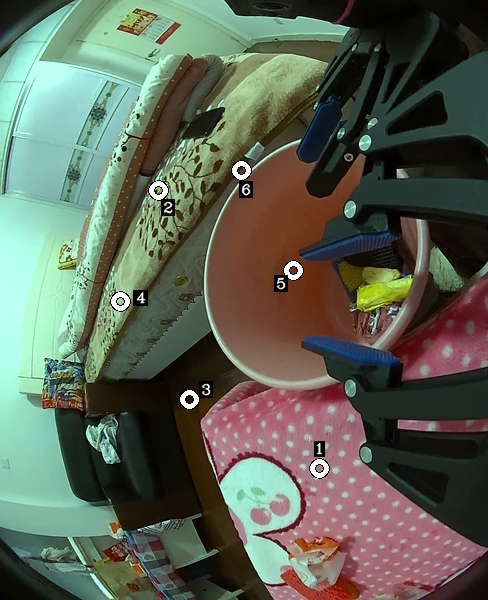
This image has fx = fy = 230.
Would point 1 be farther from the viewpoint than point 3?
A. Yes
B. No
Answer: B
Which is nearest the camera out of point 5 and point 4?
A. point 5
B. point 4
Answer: A
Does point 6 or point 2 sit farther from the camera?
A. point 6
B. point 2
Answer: B
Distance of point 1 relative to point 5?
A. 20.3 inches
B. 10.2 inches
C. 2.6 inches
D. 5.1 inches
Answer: B
